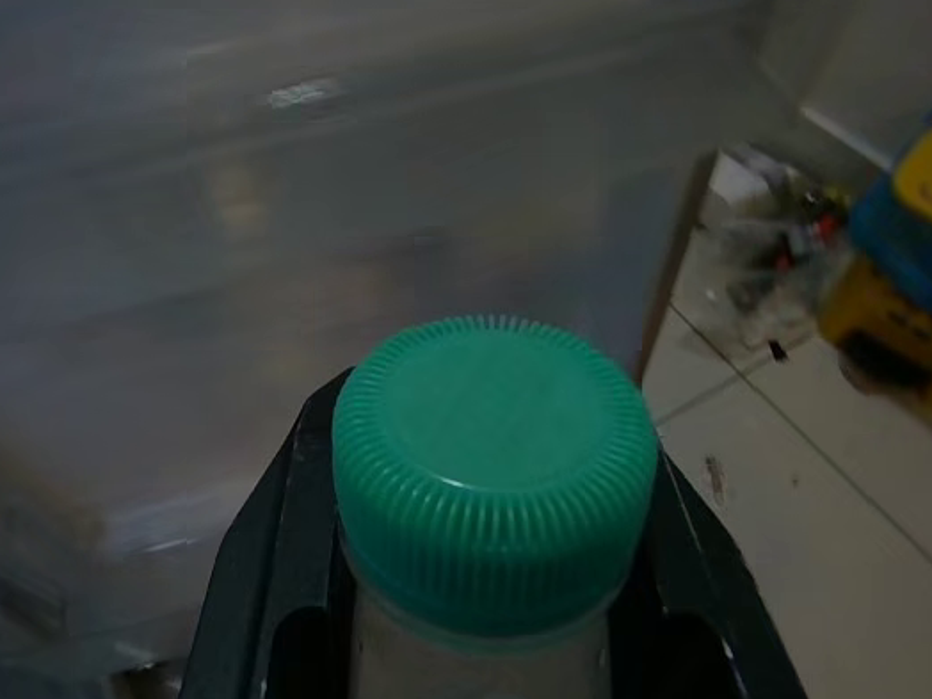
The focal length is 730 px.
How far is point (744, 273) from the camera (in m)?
1.105
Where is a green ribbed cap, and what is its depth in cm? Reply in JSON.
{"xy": [495, 441], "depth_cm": 6.4}
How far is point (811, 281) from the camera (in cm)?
107.0
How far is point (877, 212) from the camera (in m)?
0.882
